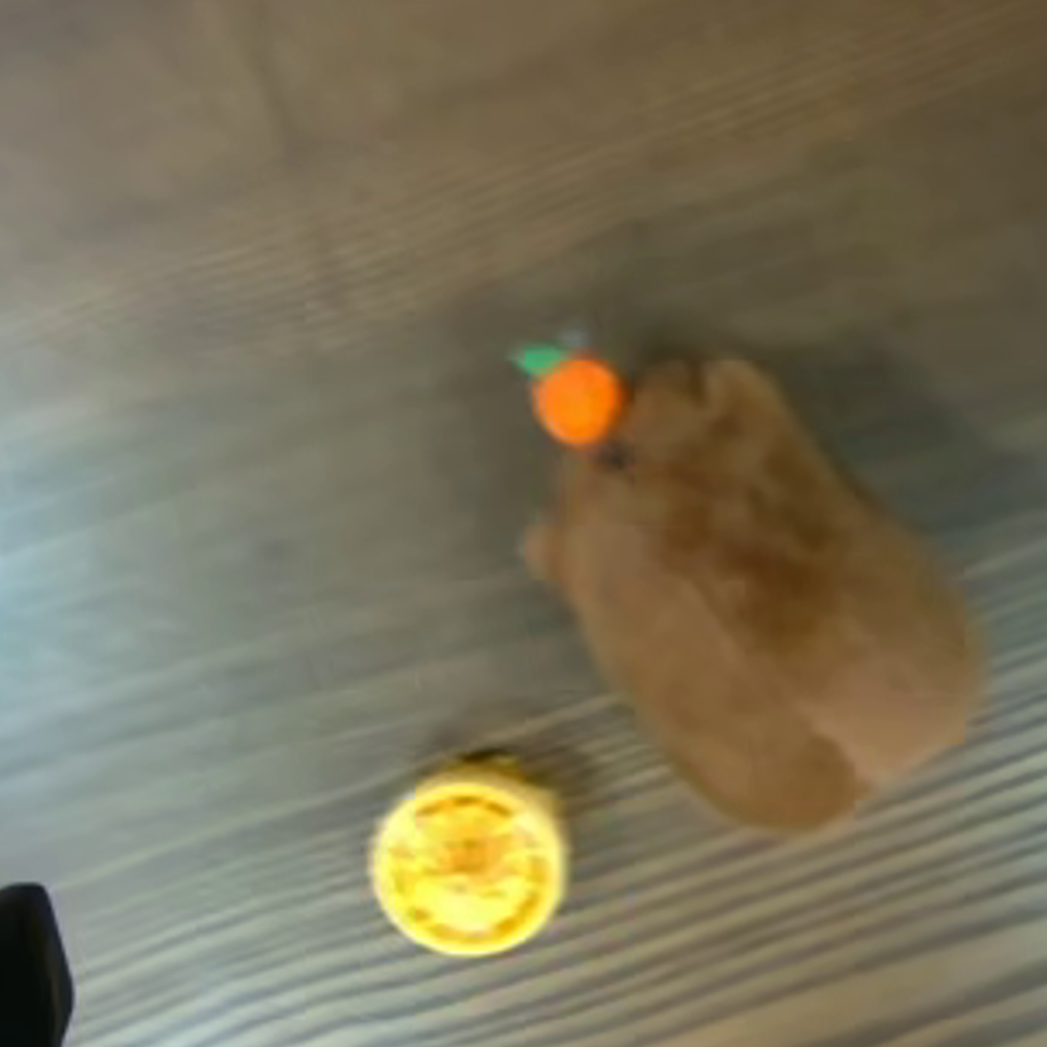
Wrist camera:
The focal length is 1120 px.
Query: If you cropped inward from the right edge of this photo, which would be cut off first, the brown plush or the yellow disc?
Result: The brown plush.
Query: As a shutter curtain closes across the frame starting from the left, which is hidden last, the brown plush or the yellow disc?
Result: The brown plush.
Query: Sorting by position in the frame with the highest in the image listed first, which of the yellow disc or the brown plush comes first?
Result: The brown plush.
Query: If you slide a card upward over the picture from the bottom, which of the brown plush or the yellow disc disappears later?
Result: The brown plush.
